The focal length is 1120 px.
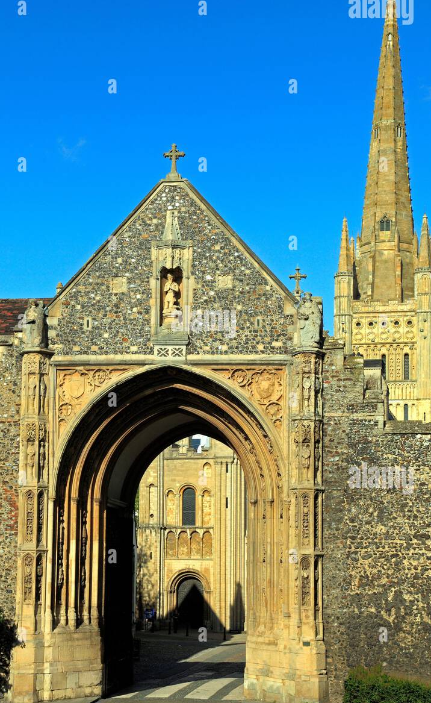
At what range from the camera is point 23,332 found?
82.2 ft

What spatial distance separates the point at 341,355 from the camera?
80.1 feet

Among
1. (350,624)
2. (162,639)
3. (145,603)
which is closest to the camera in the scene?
(350,624)

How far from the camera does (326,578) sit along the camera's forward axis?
23845 mm

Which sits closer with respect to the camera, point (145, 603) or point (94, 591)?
point (94, 591)

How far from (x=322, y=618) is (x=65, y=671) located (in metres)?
5.62

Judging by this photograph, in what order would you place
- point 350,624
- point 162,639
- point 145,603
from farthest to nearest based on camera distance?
point 145,603, point 162,639, point 350,624

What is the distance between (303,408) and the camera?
24.0 metres

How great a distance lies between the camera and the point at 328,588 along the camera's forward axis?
2381 cm

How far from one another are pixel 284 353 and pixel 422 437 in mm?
3489

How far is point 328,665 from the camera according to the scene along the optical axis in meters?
23.5

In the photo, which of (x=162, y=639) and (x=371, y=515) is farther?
(x=162, y=639)

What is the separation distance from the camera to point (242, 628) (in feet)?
191

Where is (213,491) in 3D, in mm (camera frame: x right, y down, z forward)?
(-114, 7561, 60294)

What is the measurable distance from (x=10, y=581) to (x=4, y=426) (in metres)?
3.44

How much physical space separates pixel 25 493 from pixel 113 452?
246 centimetres

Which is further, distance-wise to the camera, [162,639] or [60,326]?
[162,639]

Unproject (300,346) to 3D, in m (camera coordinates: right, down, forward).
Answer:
(1.84, -0.12, 24.33)

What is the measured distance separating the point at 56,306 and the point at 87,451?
131 inches

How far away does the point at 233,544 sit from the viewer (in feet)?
194

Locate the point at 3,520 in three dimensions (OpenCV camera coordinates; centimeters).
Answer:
(-472, 377, 2485)

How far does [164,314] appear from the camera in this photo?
25.1 metres

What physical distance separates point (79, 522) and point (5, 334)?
5519mm
